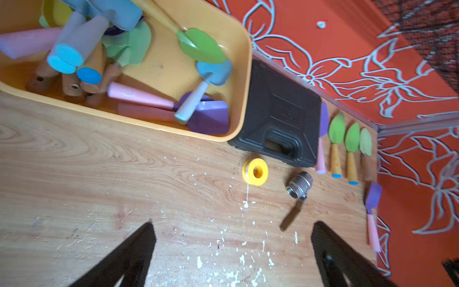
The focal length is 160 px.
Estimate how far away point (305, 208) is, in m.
0.447
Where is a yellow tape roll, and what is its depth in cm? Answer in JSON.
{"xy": [255, 166], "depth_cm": 39.1}
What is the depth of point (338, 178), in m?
0.523
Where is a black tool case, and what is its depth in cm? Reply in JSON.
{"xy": [279, 132], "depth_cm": 36.0}
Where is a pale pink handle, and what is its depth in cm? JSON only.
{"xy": [373, 236], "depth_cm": 53.8}
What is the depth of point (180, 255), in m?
0.304
